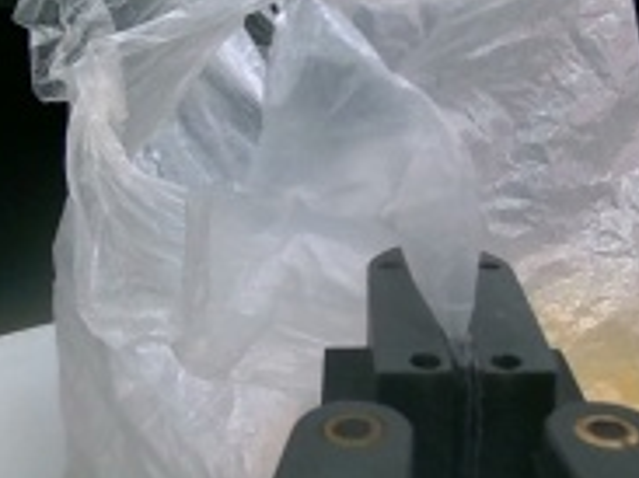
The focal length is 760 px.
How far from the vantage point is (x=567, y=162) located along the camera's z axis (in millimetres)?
141

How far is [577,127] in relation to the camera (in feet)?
0.469

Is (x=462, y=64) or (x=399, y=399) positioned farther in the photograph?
(x=462, y=64)

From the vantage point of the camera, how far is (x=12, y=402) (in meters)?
0.498

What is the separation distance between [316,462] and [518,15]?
0.103 m

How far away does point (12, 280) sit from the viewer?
1222 millimetres

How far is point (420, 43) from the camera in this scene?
134 millimetres

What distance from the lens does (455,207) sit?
0.342 feet

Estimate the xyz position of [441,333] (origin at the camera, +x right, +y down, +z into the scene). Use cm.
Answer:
(1.5, 1.1, 8.9)

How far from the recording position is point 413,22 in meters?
0.134

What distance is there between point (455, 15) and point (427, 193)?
1.69 inches

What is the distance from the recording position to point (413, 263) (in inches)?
4.27

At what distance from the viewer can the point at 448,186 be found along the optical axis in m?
0.106

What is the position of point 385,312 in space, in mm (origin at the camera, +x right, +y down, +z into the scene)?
(8, 9, 93)

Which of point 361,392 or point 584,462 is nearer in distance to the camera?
point 584,462

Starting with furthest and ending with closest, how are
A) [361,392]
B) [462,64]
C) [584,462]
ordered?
[462,64], [361,392], [584,462]

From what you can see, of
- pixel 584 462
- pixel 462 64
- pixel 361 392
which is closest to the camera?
pixel 584 462

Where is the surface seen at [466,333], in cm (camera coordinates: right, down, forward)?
(1.7, 1.1, 8.8)

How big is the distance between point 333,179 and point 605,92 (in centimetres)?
5.9

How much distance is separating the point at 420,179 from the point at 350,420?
0.165ft

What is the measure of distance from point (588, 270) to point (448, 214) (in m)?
0.047
